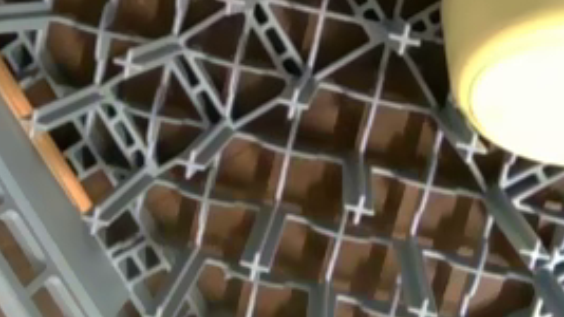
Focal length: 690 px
**Question:** does the camera sit more than 200 millimetres from the surface at [258, 246]
Yes or no?
**Answer:** yes

**Question:** How far from the camera would you say the surface at [330, 85] is?
**Answer:** 364 millimetres

**Question:** What distance is the surface at [472, 246] from the camera at?
**Answer:** 387 millimetres

**Question:** Estimate how far the surface at [520, 121] lies from the surface at [174, 75] in the physical scene.
**Answer:** 182 millimetres

**Question:** Check which of the surface at [7, 11] and the surface at [520, 121] is farther from the camera.
**Answer:** the surface at [7, 11]

**Question:** For this image, determine the depth of the surface at [174, 75].
**Answer:** 374 millimetres

